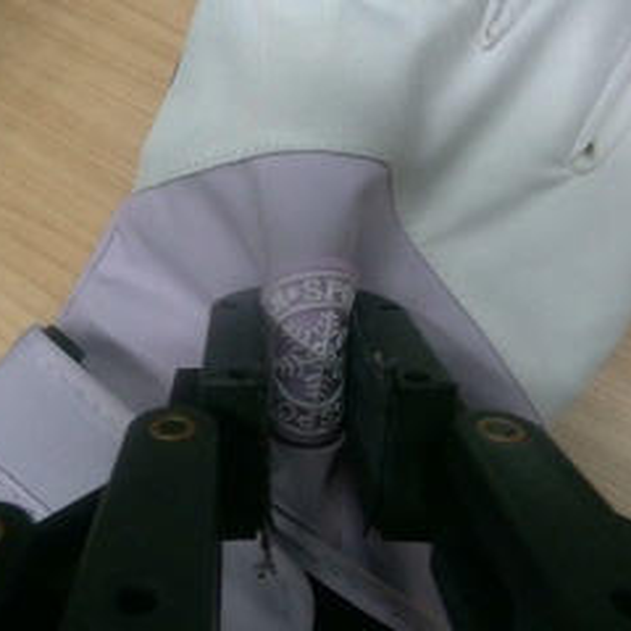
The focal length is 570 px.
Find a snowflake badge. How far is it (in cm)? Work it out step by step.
Position in the image: (306, 301)
Endpoints: (308, 274), (308, 445)
Apparent size = 445 − 274 = 171 px
True size ≈ 2.8 cm
Distance from the camera = focal length × true size ÷ apparent size = 570 × 2.8 ÷ 171 = 9.3 cm
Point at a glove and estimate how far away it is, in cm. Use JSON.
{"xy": [458, 156], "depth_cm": 9.7}
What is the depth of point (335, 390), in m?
0.09
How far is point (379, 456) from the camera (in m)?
0.08
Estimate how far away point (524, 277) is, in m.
0.10
